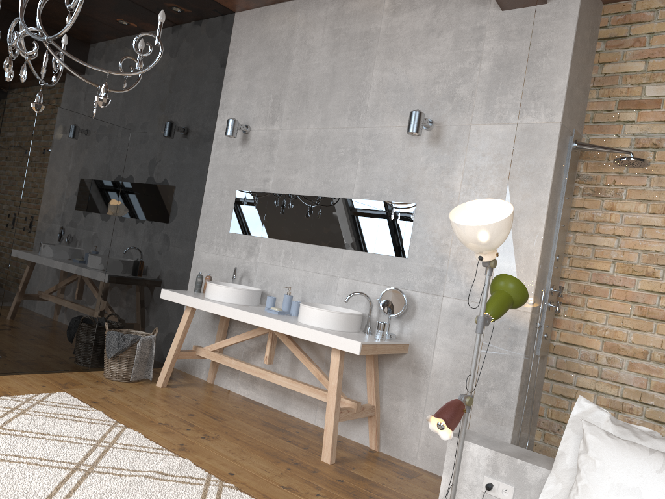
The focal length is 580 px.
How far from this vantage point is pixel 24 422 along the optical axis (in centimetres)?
329

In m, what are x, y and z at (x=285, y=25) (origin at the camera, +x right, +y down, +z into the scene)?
(-0.41, -1.93, 4.96)

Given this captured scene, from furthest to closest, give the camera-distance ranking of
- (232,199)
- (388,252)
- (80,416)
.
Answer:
(232,199) → (388,252) → (80,416)

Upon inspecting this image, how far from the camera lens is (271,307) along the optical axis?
4201 mm

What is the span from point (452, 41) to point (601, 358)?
7.78 feet

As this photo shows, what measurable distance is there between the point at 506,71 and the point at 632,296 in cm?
178

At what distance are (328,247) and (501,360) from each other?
187 cm

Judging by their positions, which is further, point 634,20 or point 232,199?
point 232,199

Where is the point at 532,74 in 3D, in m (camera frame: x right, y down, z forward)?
(1.00, -0.87, 2.87)

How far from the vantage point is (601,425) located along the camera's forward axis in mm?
2244

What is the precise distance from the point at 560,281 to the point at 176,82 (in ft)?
12.2

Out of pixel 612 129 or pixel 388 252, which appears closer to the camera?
pixel 612 129

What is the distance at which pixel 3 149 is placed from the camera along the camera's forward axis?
13.1 feet

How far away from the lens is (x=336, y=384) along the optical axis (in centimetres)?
356

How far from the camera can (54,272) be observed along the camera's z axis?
4.37 metres

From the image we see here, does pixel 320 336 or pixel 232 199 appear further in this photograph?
pixel 232 199

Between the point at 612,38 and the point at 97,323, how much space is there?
4.11 m

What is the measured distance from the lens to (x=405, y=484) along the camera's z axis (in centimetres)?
334

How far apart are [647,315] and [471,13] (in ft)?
7.77

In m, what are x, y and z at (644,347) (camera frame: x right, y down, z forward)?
(1.31, 0.41, 2.42)

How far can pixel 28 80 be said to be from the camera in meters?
4.08

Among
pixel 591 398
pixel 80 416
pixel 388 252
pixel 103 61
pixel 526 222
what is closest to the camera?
pixel 591 398

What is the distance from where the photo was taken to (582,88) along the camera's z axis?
271 centimetres
